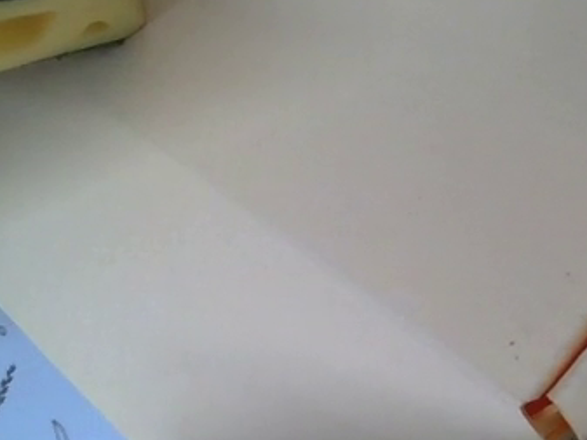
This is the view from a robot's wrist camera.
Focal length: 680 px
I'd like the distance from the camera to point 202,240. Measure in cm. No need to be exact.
Estimated at 10 centimetres.
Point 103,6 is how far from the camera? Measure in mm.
It's about 98 millimetres away.
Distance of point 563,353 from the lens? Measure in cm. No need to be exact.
It's about 7 centimetres away.
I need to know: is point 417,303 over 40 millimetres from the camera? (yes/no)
Yes.
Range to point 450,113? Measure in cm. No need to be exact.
Roughly 9 centimetres from the viewpoint.
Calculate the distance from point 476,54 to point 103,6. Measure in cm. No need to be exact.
Straight line: 5 centimetres.
